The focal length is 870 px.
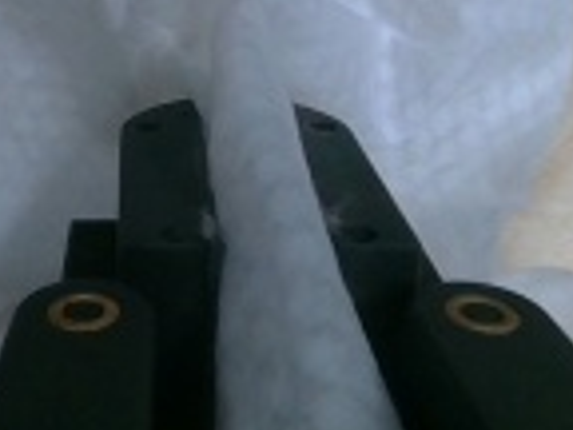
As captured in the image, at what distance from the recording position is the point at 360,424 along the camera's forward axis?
0.229ft

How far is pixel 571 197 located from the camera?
0.441 feet

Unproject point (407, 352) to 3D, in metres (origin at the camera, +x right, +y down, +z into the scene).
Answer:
(0.010, 0.011, 0.076)

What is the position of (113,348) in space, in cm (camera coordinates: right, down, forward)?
(-1.4, 1.0, 6.8)

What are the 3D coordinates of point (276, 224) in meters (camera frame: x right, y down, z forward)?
(-0.001, 0.001, 0.081)

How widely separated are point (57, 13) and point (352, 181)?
55 millimetres

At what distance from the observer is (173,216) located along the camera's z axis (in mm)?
82

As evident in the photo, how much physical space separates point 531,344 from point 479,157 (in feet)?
0.172

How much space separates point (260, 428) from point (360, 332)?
0.038ft

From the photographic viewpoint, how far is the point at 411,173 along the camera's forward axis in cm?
12.1

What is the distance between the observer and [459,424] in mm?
66

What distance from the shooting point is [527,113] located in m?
0.124

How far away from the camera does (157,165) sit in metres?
0.091

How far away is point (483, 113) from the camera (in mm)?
124

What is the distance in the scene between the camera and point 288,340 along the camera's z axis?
0.240 ft
